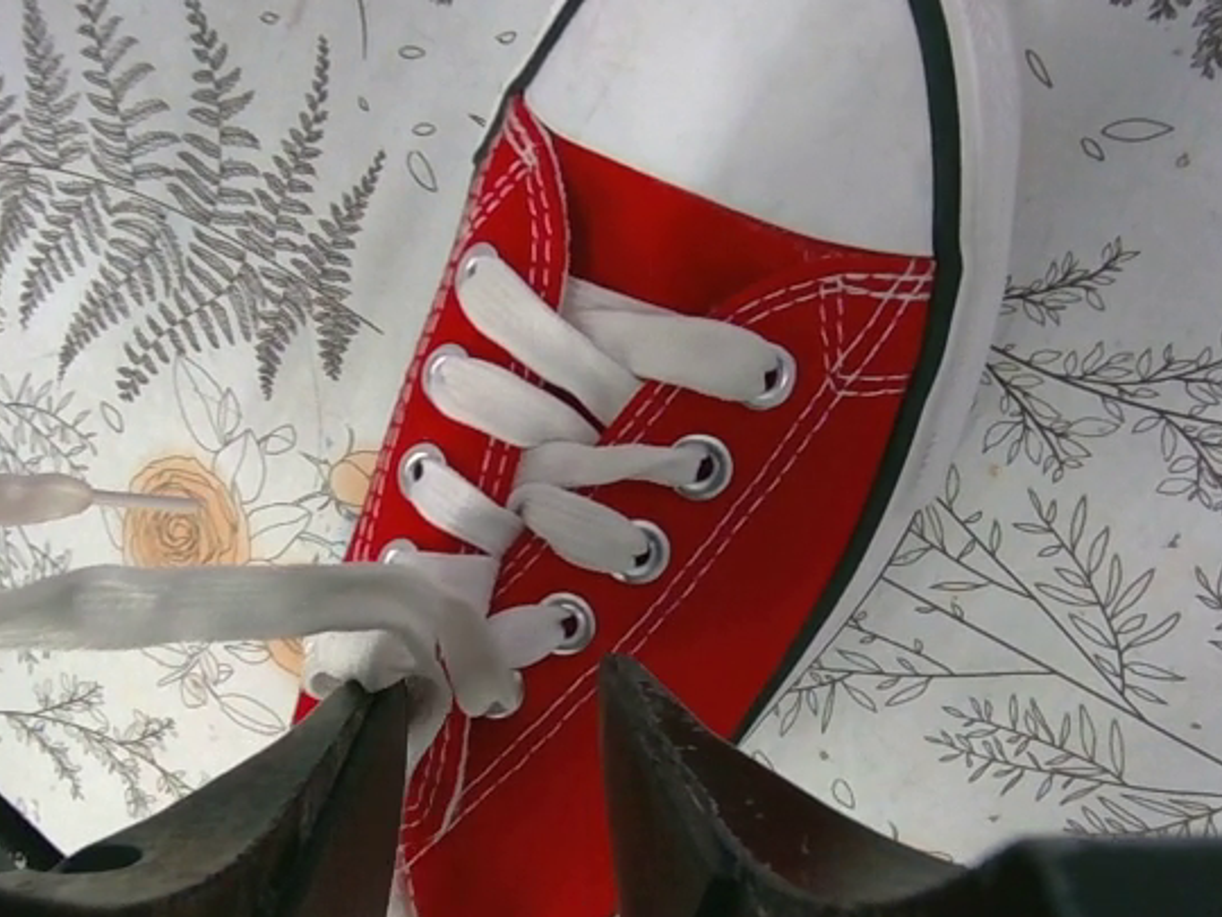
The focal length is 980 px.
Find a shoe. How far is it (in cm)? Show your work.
Pixel: (677, 420)
Opposite edges: (386, 441), (854, 603)
Size in pixels = √((854 − 386)² + (603 − 441)²) = 495 px
Physical size ≈ 8.0 cm
Distance = focal length × physical size / size in pixels = 980 × 8.0 / 495 = 15.8 cm
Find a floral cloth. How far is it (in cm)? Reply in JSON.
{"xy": [32, 236], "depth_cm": 25.2}
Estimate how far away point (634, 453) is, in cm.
14.4
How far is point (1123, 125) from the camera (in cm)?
15.3
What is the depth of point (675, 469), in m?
0.145
